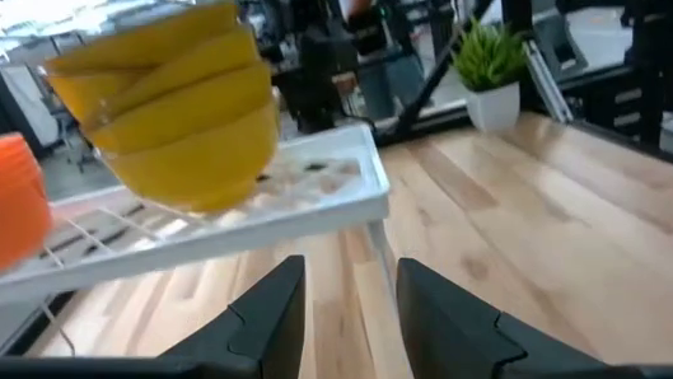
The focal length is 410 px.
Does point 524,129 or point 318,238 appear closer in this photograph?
point 318,238

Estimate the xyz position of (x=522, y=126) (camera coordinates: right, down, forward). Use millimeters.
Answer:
(307, -104, 697)

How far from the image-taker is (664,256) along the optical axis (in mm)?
323

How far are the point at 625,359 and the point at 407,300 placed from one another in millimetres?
240

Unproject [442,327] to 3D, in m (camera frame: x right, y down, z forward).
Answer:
(0.020, 0.026, 0.078)

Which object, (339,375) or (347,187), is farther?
(339,375)

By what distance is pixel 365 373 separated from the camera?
28.9cm

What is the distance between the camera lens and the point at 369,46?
0.604 metres

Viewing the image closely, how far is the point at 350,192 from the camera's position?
22.5cm

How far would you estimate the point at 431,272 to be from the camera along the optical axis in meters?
0.095

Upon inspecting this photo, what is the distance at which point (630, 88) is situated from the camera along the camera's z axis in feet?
2.470

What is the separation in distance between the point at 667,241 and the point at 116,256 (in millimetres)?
407

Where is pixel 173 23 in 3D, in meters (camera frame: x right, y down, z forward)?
(-0.080, -0.081, 0.202)

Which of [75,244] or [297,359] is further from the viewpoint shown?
[75,244]

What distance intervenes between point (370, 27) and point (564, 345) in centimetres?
59.0

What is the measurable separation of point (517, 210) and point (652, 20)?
56.6 centimetres

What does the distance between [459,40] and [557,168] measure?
1.002ft

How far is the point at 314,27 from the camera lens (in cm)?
55.0

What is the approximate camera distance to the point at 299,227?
0.215m

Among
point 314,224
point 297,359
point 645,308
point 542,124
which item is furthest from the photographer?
point 542,124

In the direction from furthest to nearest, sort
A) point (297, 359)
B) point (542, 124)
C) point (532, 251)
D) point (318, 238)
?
1. point (542, 124)
2. point (318, 238)
3. point (532, 251)
4. point (297, 359)

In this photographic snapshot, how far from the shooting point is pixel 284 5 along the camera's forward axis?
54.3 cm

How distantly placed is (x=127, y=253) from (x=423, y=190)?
41.7cm
